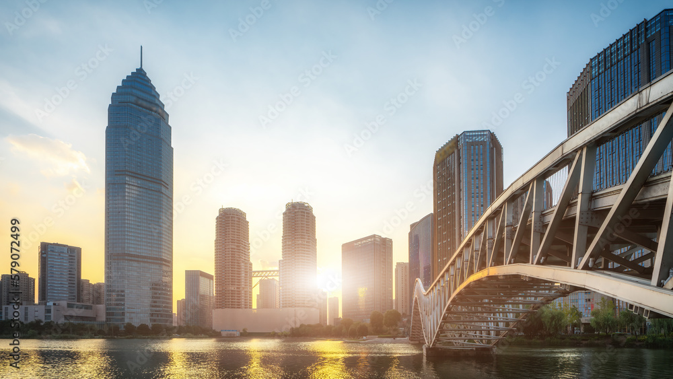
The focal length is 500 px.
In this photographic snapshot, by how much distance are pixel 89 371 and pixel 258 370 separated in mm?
22612

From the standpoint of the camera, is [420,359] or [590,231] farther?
[420,359]

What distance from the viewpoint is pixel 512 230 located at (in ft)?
88.9

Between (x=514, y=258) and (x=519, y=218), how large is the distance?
4565 millimetres

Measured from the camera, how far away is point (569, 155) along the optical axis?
19.5 metres

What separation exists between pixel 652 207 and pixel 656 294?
15.5ft

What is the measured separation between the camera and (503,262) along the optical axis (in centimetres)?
3591

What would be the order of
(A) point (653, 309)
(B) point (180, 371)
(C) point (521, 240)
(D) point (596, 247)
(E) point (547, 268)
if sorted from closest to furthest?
(A) point (653, 309) → (D) point (596, 247) → (E) point (547, 268) → (C) point (521, 240) → (B) point (180, 371)

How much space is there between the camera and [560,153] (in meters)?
19.9

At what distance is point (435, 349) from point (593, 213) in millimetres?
56548

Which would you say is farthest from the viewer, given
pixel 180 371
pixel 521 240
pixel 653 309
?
pixel 180 371

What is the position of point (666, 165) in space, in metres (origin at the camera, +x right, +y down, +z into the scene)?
(45.71, -3.36, 68.88)

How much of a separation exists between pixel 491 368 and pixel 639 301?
46197 mm

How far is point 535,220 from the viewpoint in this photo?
21.3m

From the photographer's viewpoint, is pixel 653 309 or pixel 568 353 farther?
pixel 568 353

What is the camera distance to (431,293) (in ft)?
220

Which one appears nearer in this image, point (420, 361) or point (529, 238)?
point (529, 238)

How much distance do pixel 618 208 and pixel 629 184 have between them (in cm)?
82

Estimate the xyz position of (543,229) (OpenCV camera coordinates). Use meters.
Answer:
(9.18, 1.79, 22.06)

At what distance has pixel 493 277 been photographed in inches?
1184

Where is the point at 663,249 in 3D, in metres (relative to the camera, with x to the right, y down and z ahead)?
(8.67, 1.59, 13.16)

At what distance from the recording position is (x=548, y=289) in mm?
36688

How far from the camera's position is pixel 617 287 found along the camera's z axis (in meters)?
14.6
